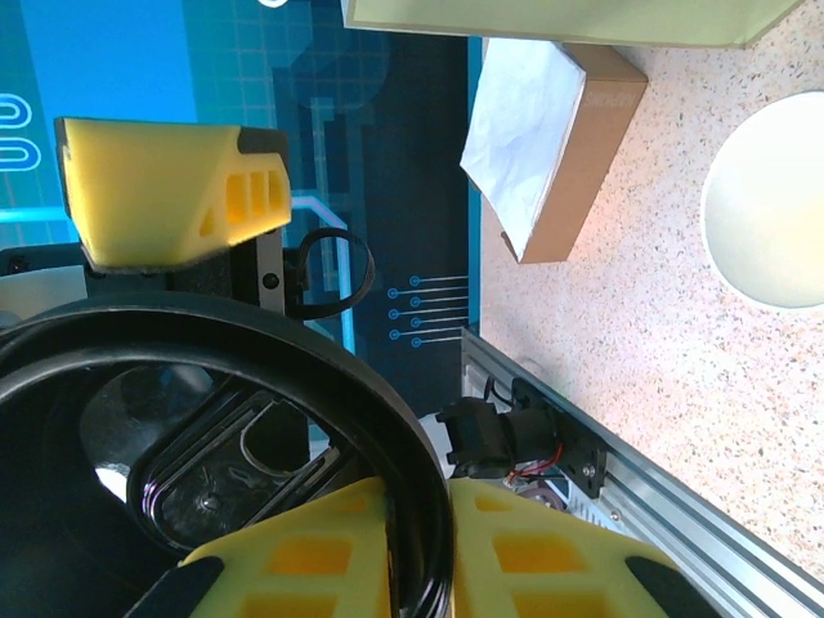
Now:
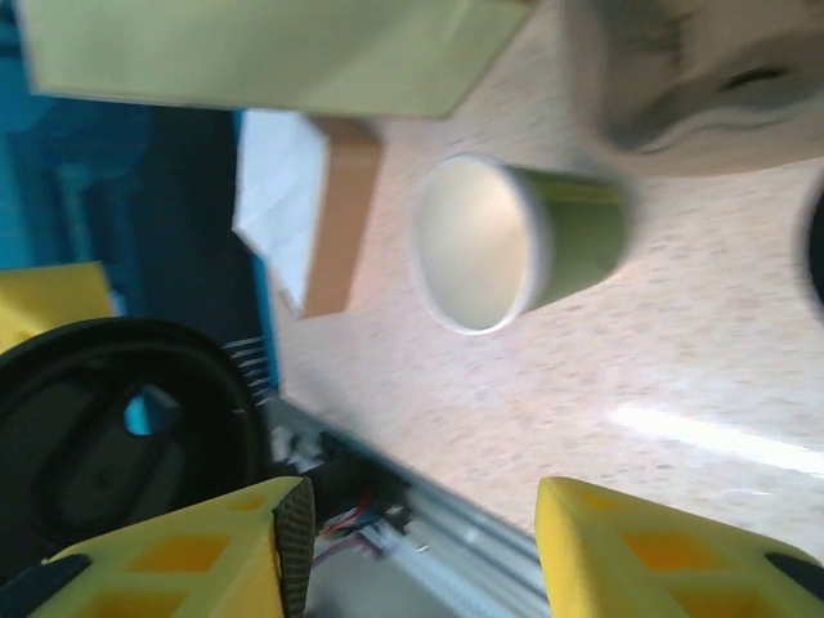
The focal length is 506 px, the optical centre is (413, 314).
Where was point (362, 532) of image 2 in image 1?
[548, 483]
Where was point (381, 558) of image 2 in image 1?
[565, 511]
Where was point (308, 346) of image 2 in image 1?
[515, 291]
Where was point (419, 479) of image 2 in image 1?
[621, 447]
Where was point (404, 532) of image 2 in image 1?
[596, 496]
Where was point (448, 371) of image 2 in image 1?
[684, 342]
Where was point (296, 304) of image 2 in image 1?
[514, 248]
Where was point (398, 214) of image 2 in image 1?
[651, 161]
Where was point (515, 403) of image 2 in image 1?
[772, 393]
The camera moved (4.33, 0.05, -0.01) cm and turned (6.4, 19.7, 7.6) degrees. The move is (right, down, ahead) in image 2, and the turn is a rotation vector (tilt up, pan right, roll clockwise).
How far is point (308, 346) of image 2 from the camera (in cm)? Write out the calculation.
Match in image 1: (515, 291)
Lens distortion: small
Without the rotation = (515, 291) rotated by (-6.4, -19.7, -7.6) degrees = (339, 346)
Parallax in x = 339 - 308 = 31 px
Pixels from centre = 339 - 413 = -74 px
Depth = (focal length * move right - pixels from centre * move ahead) / parallax = (506 * 4.33 - (-74) * (-0.01)) / 31 = (2190.98 - 0.74) / 31 = 2190.24 / 31 = 70.7 cm
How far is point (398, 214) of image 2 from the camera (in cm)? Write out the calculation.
Match in image 1: (651, 161)
Lens distortion: small
Without the rotation = (651, 161) rotated by (-6.4, -19.7, -7.6) degrees = (443, 216)
Parallax in x = 443 - 398 = 45 px
Pixels from centre = 443 - 413 = 30 px
Depth = (focal length * move right - pixels from centre * move ahead) / parallax = (506 * 4.33 - 30 * (-0.01)) / 45 = (2190.98 - (-0.3)) / 45 = 2191.28 / 45 = 48.7 cm
